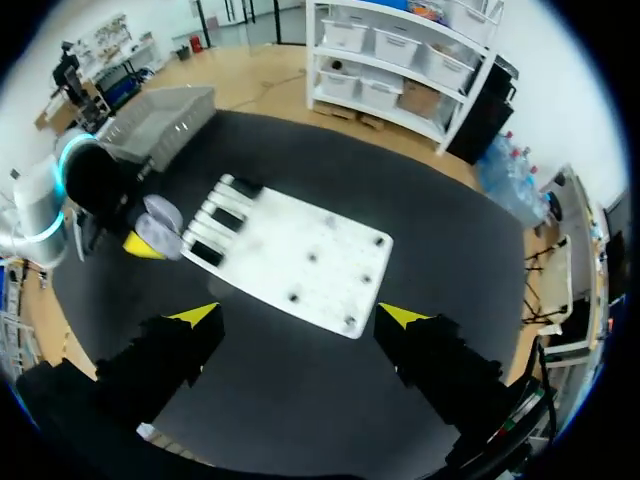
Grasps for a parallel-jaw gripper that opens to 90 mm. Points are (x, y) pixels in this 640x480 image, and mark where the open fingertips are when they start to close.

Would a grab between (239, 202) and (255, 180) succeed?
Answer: Yes

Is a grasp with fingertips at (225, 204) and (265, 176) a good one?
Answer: Yes

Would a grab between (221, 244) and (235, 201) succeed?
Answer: Yes

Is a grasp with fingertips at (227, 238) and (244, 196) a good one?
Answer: No

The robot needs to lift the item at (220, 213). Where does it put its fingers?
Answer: [[222, 235], [234, 209]]

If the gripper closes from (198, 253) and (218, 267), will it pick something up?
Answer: No

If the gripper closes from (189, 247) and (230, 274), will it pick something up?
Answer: Yes

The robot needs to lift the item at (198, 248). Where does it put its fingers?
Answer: [[203, 268], [217, 244]]

